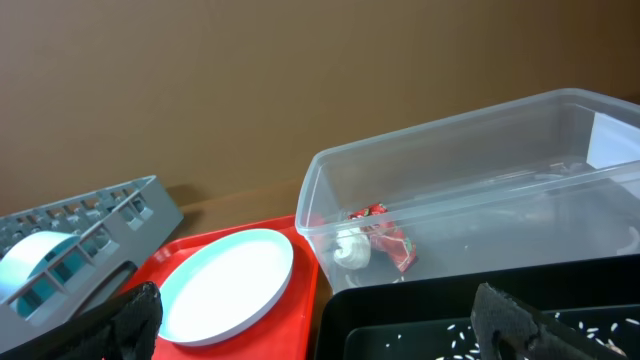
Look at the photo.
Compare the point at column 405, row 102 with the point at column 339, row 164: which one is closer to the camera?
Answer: point at column 339, row 164
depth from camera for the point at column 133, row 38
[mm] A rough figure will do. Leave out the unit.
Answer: 558
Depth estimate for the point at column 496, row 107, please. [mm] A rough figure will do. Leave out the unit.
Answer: 381
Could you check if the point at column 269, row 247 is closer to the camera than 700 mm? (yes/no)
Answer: yes
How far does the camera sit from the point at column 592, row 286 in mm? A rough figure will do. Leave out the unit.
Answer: 239
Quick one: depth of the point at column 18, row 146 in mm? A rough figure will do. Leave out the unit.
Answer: 693
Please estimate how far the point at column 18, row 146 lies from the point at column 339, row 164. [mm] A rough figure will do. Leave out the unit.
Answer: 727
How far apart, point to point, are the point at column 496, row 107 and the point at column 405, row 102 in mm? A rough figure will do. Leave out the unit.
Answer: 190
